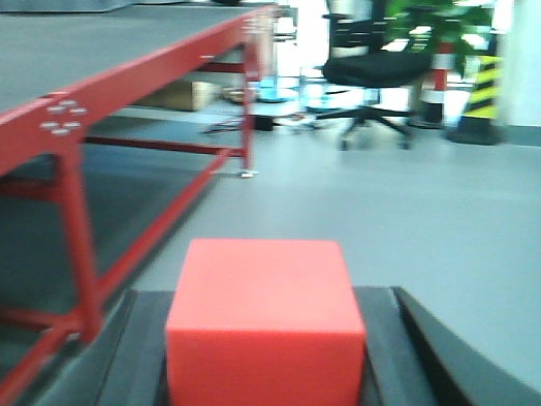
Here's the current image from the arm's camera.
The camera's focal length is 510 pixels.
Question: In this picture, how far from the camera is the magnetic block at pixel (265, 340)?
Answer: Approximately 3.4 in.

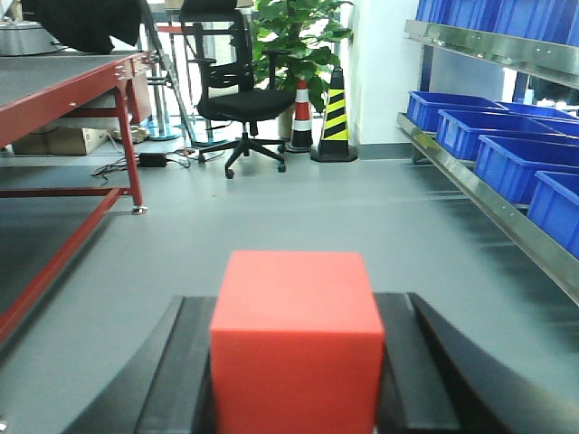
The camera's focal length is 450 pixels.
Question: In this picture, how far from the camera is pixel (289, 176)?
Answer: Approximately 114.9 in.

